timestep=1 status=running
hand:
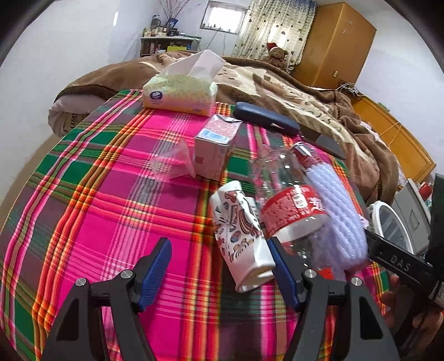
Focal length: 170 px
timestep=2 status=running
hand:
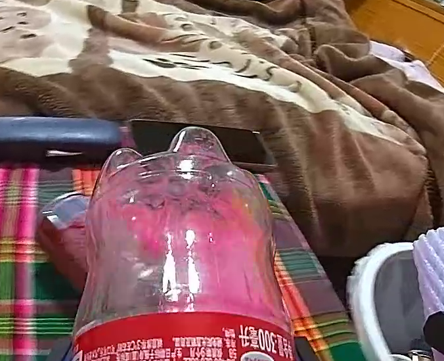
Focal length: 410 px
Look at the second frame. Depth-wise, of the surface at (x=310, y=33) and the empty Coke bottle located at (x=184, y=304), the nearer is the empty Coke bottle located at (x=184, y=304).
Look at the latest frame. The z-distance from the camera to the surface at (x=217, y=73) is seventy-six centimetres.
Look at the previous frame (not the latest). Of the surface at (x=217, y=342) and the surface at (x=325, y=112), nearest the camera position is the surface at (x=217, y=342).
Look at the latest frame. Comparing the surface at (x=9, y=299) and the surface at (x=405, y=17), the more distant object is the surface at (x=405, y=17).
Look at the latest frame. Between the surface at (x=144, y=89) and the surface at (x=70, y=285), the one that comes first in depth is the surface at (x=70, y=285).
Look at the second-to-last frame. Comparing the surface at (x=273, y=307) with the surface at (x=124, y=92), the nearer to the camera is the surface at (x=273, y=307).
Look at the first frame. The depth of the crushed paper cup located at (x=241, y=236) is eleven centimetres.
